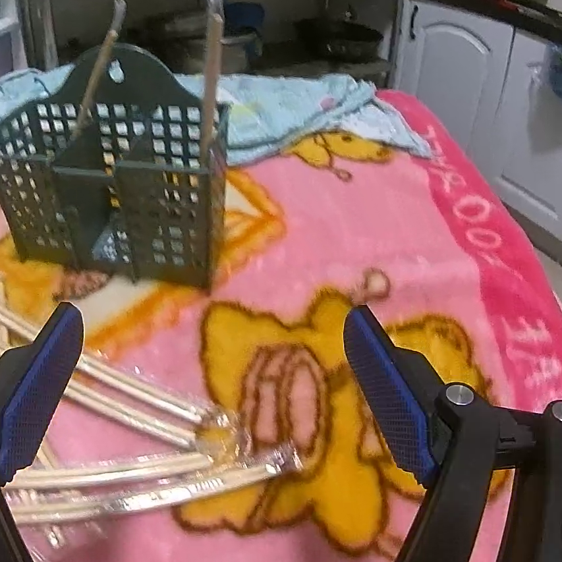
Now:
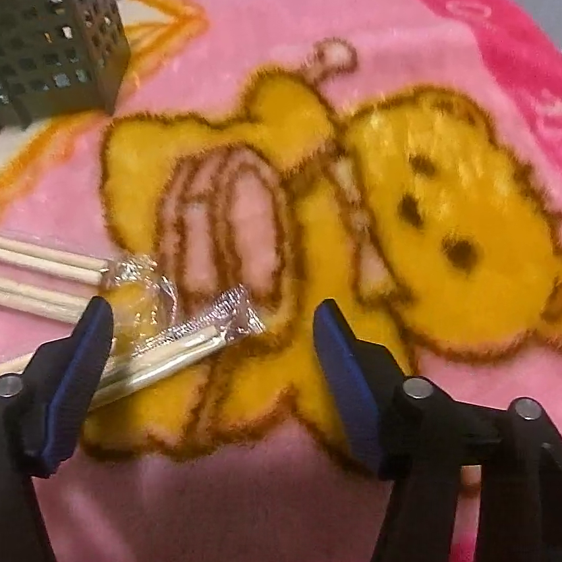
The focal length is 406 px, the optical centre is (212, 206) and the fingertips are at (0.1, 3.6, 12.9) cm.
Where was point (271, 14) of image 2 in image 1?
[334, 229]
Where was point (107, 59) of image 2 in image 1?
[213, 251]
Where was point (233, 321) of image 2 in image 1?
[284, 460]
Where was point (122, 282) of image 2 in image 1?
[216, 426]
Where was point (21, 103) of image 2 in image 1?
[138, 265]
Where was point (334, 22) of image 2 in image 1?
[380, 245]
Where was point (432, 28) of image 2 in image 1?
[450, 262]
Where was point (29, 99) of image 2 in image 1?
[146, 265]
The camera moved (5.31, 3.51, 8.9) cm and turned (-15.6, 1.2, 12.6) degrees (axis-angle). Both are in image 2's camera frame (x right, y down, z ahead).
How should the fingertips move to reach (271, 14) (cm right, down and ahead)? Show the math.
Same point in image 1: (334, 229)
Lens distortion: too large to triangulate
Depth ≈ 25.7 cm
Right of the camera ≈ 4.0 cm
Down from the camera ≈ -13.3 cm
From the fingertips = (right, down, depth) - fingertips = (4.0, -13.3, 25.7) - (0.1, 3.6, 12.9) = (3.9, -16.9, 12.8) cm
Is that point where the fingertips would close? no
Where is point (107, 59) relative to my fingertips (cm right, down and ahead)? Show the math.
Same point in image 1: (213, 251)
Lens distortion: too large to triangulate
Depth ≈ 21.2 cm
Right of the camera ≈ -5.9 cm
Down from the camera ≈ -8.3 cm
From the fingertips = (right, down, depth) - fingertips = (-5.9, -8.3, 21.2) - (0.1, 3.6, 12.9) = (-6.0, -11.9, 8.3) cm
Is that point where the fingertips would close? no
